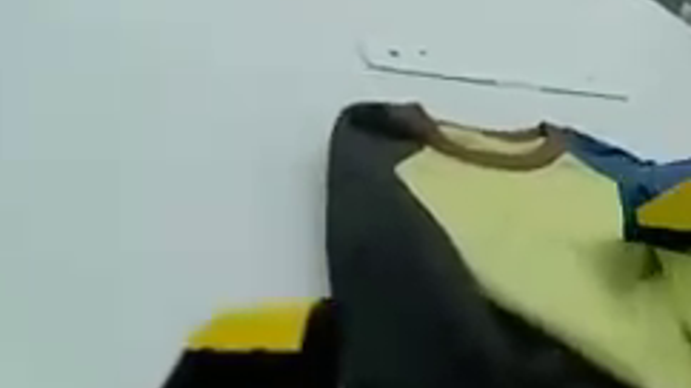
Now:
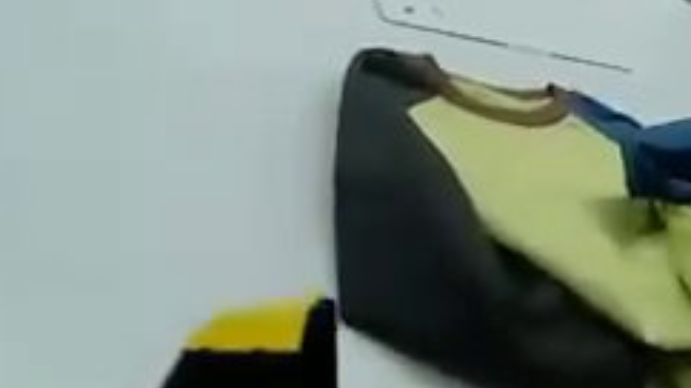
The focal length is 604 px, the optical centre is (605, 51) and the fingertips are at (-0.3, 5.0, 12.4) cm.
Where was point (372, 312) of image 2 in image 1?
[369, 375]
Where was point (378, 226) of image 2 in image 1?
[370, 284]
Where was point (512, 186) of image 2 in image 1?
[507, 242]
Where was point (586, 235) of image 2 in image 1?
[585, 287]
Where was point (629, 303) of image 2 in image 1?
[632, 358]
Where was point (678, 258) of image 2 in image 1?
[680, 305]
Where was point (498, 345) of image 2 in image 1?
out of view
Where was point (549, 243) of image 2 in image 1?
[547, 302]
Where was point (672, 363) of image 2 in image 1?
out of view
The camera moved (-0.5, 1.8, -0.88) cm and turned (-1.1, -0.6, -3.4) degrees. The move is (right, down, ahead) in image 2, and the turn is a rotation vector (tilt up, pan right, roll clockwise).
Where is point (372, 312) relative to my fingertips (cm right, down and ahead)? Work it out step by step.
Same point in image 1: (369, 375)
Lens distortion: too large to triangulate
Estimated depth ≈ 21.9 cm
Right of the camera ≈ -9.6 cm
Down from the camera ≈ 10.8 cm
Offset = (right, down, depth) − fingertips = (-9.6, 10.8, 21.9) − (-0.3, 5.0, 12.4) = (-9.3, 5.8, 9.5) cm
Between the fingers? no
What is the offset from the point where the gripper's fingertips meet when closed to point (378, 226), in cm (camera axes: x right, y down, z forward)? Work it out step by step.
Same point in image 1: (370, 284)
Lens distortion: too large to triangulate
Estimated depth ≈ 25.1 cm
Right of the camera ≈ -10.3 cm
Down from the camera ≈ 7.9 cm
Offset = (right, down, depth) − fingertips = (-10.3, 7.9, 25.1) − (-0.3, 5.0, 12.4) = (-10.0, 2.9, 12.7) cm
Between the fingers? no
